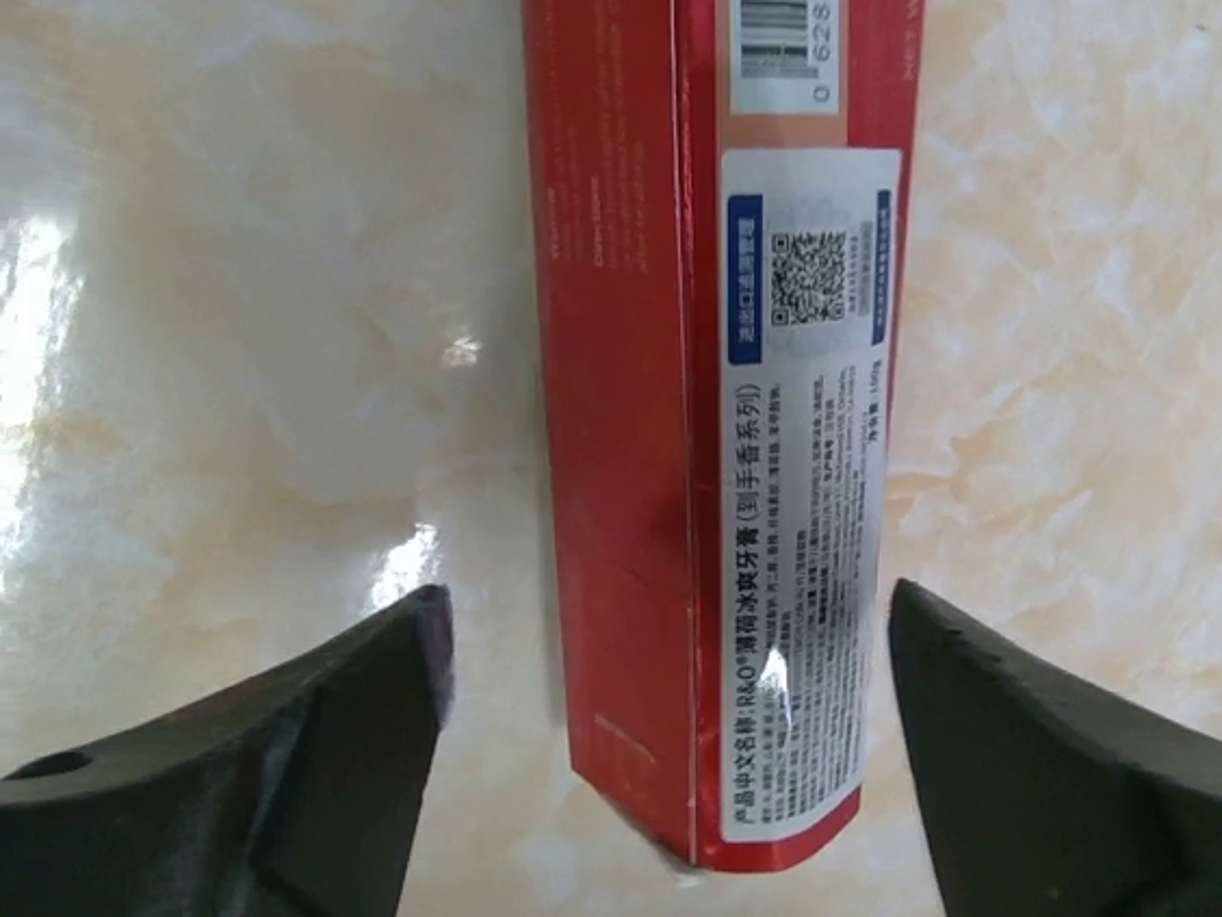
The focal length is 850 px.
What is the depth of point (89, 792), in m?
0.061
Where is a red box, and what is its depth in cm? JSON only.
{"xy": [724, 100], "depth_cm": 10.8}
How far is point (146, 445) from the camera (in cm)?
13.9
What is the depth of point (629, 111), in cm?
11.4
